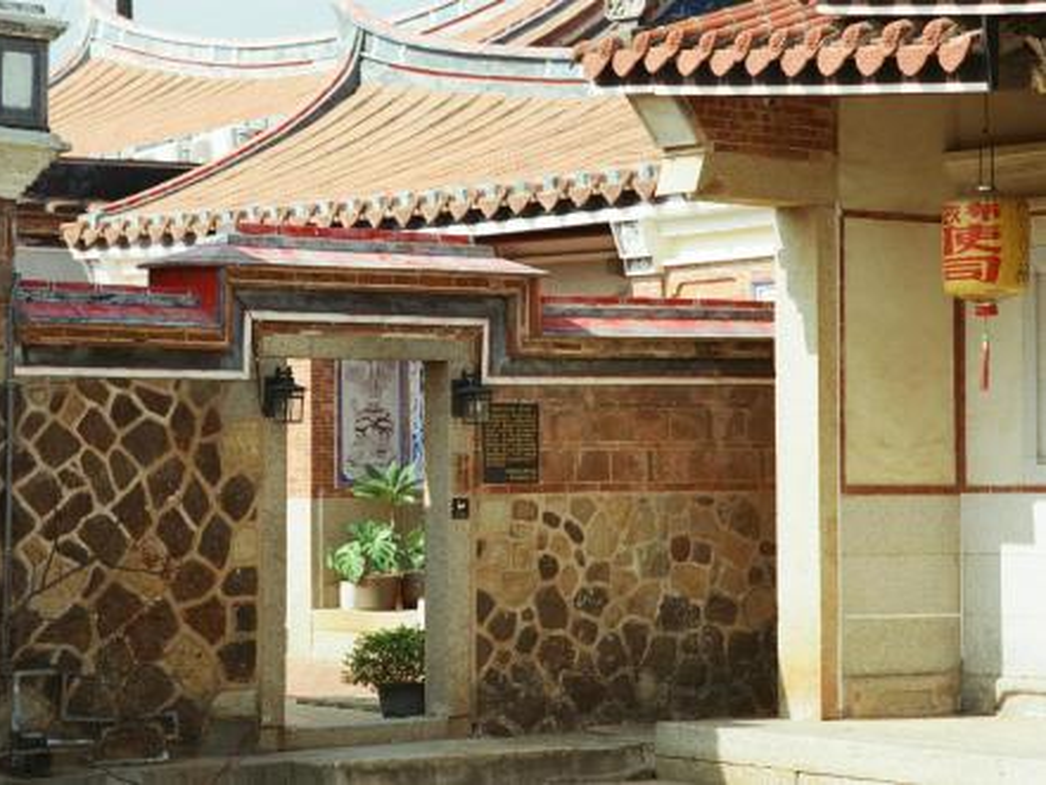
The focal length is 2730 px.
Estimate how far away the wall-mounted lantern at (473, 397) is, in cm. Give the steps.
Edge pixels: (471, 370), (471, 423)
True size ≈ 29.9 cm
Size in pixels = 423 − 370 = 53 px
Depth = focal length × true size ÷ size in pixels = 2730 × 29.9 ÷ 53 = 1540.1 cm
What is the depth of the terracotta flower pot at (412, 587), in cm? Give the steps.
Edge pixels: (412, 571), (412, 609)
True size ≈ 31.4 cm
Size in pixels = 609 − 571 = 38 px
Depth = focal length × true size ÷ size in pixels = 2730 × 31.4 ÷ 38 = 2255.8 cm
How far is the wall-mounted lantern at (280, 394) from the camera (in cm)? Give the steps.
Edge pixels: (283, 366), (284, 423)
True size ≈ 30.9 cm
Size in pixels = √((284 − 283)² + (423 − 366)²) = 57 px
Depth = focal length × true size ÷ size in pixels = 2730 × 30.9 ÷ 57 = 1479.9 cm
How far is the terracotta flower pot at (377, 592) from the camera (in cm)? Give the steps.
Edge pixels: (354, 593), (398, 592)
True size ≈ 35.5 cm
Size in pixels = √((398 − 354)² + (593 − 592)²) = 44 px
Depth = focal length × true size ÷ size in pixels = 2730 × 35.5 ÷ 44 = 2202.6 cm
